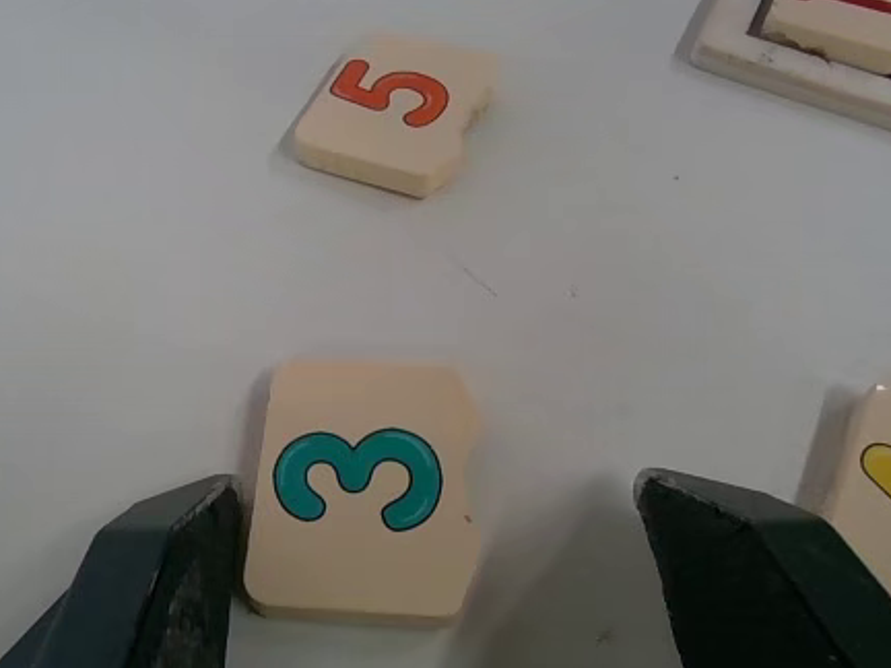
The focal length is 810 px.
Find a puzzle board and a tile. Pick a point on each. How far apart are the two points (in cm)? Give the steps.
Puzzle board: pixel (733, 46), depth ~ 15.7 cm
Tile: pixel (361, 528), depth ~ 9.9 cm
Offset across the image ~ 11.2 cm
Depth offset = 15.7 - 9.9 = 5.8 cm
Straight-line distance = sqrt(offset across the image**2 + depth offset**2) = sqrt(11.2**2 + 5.8**2) = 12.6 cm
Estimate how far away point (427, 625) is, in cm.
9.4
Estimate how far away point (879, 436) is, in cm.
11.0
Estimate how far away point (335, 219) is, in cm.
12.8
